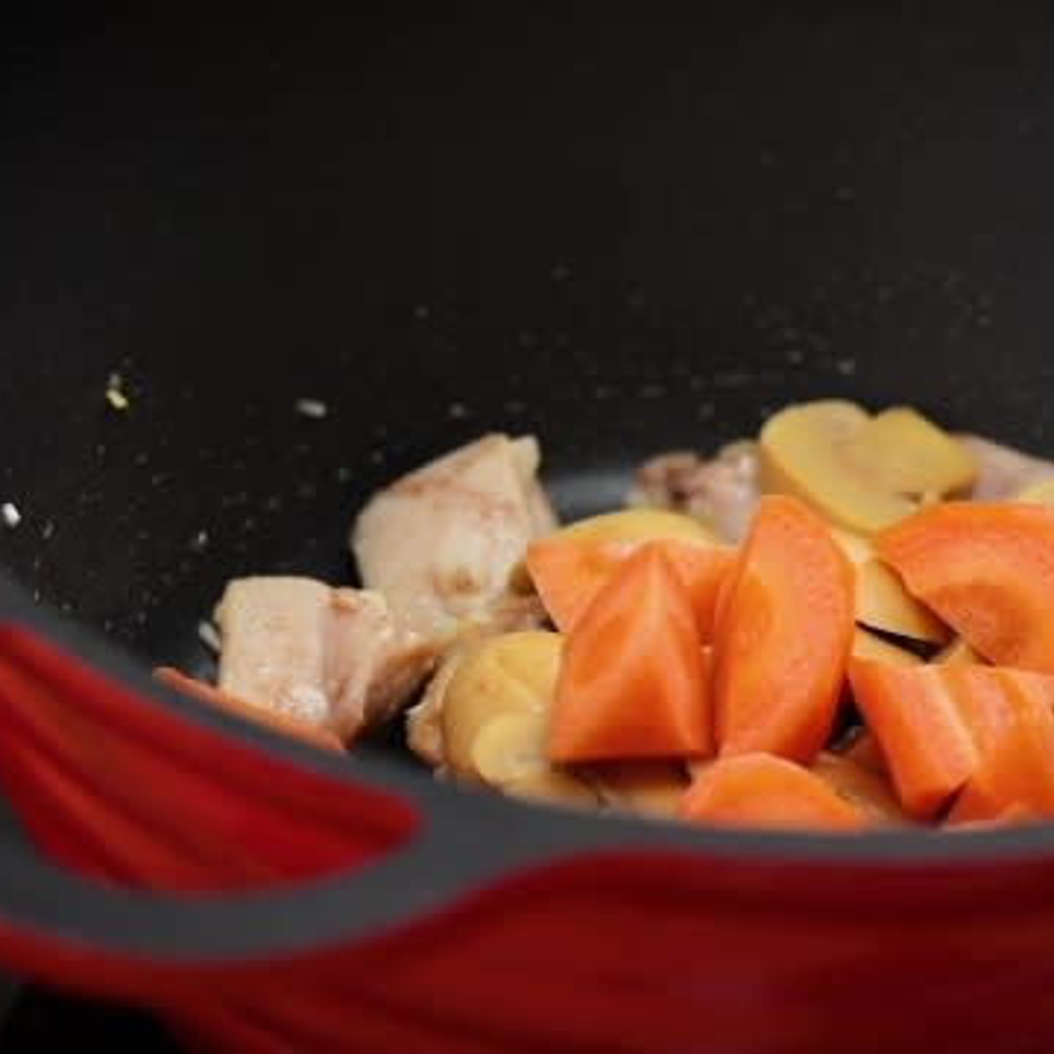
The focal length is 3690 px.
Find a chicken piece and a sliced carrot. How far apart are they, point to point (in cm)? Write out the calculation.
Chicken piece: pixel (317, 651), depth ≈ 52.1 cm
Sliced carrot: pixel (783, 633), depth ≈ 48.6 cm
Offset across the image ≈ 6.6 cm
Depth offset = 52.1 - 48.6 = 3.5 cm
Total distance = sqrt(offset across the image^2 + depth offset^2) = sqrt(6.6^2 + 3.5^2) = 7.5 cm
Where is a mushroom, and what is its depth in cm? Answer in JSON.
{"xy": [859, 461], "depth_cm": 56.4}
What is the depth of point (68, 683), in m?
0.382
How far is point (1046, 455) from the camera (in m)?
0.578
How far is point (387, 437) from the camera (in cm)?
56.9
